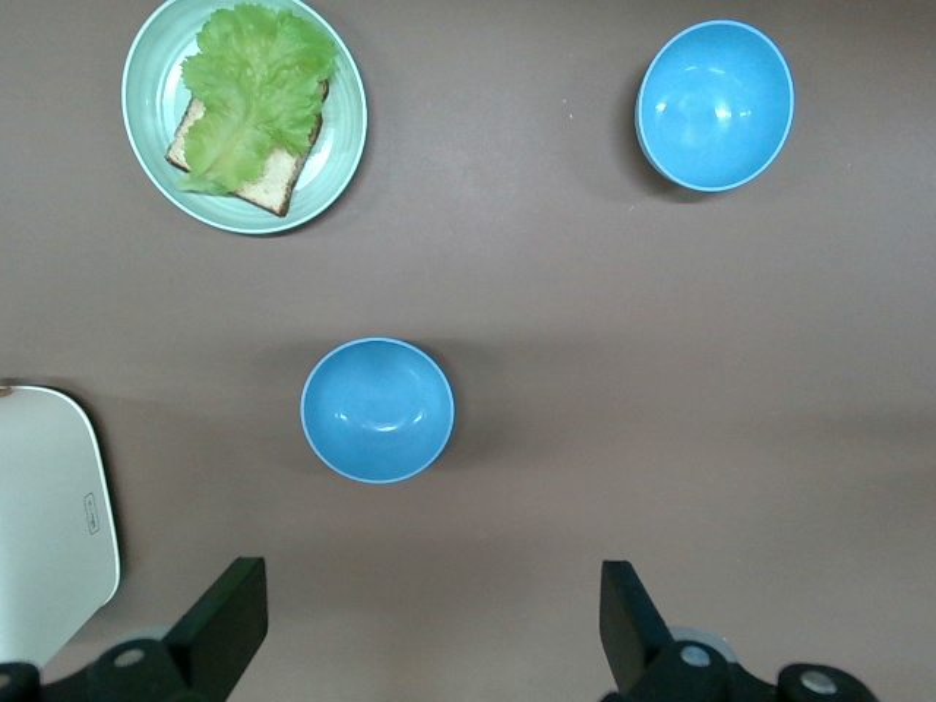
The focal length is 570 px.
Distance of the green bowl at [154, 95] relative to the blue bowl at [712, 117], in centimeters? 49.1 centimeters
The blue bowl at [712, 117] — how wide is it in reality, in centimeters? 12.9 centimeters
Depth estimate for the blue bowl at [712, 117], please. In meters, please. 0.513 meters
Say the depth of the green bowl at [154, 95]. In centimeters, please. 47.8 centimeters
